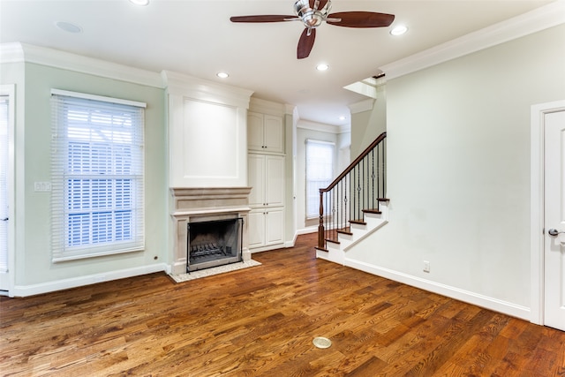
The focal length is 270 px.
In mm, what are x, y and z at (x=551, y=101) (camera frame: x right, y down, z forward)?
(2437, -784, 2465)

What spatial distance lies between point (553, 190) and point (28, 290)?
5637mm

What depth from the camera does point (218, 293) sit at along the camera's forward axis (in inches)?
130

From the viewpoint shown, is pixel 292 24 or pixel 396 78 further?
pixel 396 78

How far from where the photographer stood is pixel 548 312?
2.49 metres

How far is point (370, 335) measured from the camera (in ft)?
7.75

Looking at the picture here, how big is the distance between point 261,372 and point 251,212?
3295 mm

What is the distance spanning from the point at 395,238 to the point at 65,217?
4.25 metres

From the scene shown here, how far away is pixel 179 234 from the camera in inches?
155

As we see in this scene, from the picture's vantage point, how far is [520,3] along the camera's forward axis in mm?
2350

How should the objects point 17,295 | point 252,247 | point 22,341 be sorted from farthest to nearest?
point 252,247, point 17,295, point 22,341

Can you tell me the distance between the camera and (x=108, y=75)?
11.9 ft

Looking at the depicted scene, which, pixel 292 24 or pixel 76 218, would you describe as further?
pixel 76 218

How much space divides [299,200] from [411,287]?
384 cm

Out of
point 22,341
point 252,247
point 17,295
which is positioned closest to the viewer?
point 22,341

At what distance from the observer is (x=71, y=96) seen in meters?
3.38

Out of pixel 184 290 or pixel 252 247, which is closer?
pixel 184 290

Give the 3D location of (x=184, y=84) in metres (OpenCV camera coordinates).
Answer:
(-1.44, -1.53, 4.00)

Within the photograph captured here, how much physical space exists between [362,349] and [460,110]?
8.84 ft

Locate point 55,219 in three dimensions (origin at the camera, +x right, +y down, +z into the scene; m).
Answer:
(-2.79, 0.38, 3.34)

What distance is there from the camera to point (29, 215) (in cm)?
321

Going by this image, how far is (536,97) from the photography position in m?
2.55

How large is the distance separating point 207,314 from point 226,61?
3017 mm
